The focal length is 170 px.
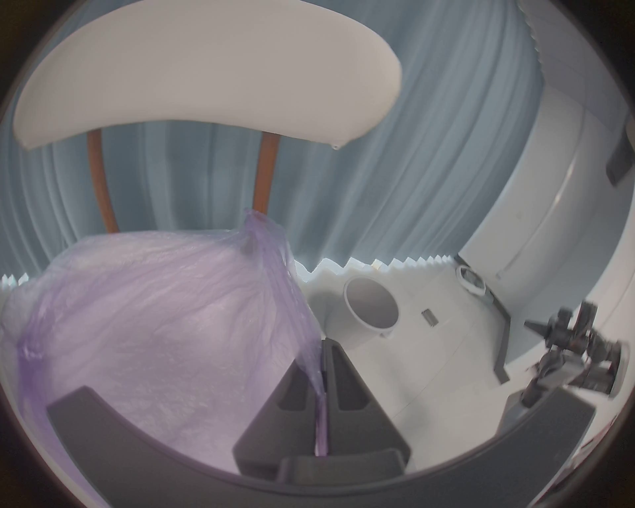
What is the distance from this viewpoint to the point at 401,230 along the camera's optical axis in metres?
0.942

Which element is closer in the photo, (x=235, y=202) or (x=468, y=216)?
(x=235, y=202)

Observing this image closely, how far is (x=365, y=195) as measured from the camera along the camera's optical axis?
0.674m

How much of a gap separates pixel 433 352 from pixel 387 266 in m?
0.595

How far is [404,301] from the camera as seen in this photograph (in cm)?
94.1

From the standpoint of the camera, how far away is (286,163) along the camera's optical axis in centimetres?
44.1

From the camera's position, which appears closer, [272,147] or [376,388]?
[272,147]

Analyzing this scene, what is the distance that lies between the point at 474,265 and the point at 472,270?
0.064 meters

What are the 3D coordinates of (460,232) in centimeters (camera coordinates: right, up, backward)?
(132.3, 19.6, -128.4)

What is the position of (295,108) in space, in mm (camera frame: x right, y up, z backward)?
(-21, 143, -135)

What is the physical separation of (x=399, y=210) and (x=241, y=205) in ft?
2.346

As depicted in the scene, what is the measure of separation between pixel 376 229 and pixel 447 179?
485 millimetres

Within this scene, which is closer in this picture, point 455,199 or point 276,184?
point 276,184

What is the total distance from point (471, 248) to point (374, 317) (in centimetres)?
183.7

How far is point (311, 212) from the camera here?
0.638m

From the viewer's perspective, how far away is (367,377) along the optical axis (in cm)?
53.7

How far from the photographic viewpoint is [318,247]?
2.375 ft

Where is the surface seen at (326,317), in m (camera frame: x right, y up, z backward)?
(0.039, -0.260, -0.684)

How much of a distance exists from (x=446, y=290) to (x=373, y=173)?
47.96 inches

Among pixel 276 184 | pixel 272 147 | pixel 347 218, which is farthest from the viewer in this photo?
pixel 347 218

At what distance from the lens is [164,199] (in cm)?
31.7

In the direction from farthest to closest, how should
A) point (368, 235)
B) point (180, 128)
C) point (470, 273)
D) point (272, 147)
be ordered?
point (470, 273) > point (368, 235) > point (180, 128) > point (272, 147)

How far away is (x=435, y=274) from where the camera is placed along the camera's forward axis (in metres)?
1.330
